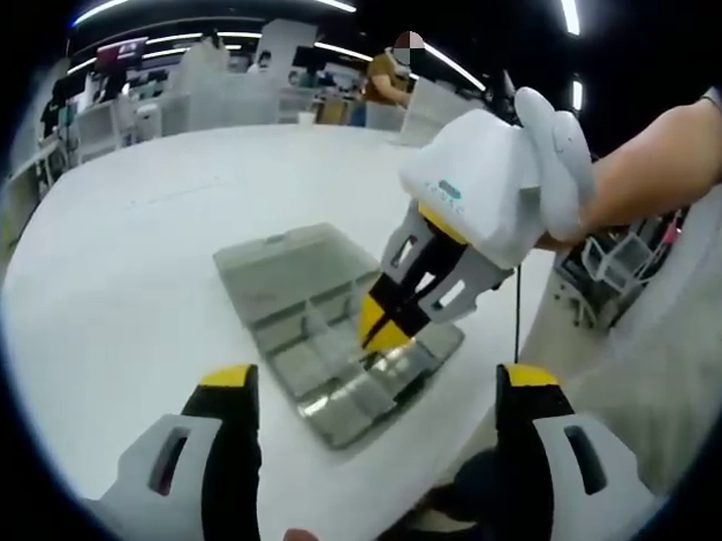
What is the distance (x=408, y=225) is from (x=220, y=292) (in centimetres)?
21.7

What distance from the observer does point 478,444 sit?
0.176 meters

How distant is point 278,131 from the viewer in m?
0.828

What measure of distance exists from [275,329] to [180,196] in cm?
37.3

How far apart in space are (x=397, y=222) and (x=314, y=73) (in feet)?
13.718

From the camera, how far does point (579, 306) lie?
1.916 metres

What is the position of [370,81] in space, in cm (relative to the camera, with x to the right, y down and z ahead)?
(4.0, -117.1, 118.5)

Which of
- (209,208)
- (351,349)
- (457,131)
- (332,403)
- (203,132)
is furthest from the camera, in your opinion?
(203,132)

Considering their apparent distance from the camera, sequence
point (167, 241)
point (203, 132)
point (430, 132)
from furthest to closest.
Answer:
1. point (430, 132)
2. point (203, 132)
3. point (167, 241)

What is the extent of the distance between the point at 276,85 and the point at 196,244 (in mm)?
1090

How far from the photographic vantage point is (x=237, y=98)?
32.36 inches

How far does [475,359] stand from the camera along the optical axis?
257 mm

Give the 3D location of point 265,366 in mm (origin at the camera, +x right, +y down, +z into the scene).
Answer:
(-89, 89, 201)

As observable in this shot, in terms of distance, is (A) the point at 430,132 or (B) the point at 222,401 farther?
(A) the point at 430,132

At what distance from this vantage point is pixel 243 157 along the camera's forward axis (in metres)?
0.556

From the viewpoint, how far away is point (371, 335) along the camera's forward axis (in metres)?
0.192

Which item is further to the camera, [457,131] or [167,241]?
[167,241]

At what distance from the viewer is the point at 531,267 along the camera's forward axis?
18.58 inches

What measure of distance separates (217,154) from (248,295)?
0.552 m

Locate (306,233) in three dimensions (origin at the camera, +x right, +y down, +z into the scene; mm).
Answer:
(-73, -50, 322)

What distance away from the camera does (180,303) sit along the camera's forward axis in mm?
217

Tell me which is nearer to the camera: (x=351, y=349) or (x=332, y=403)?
(x=332, y=403)

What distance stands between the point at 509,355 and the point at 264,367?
29.6cm
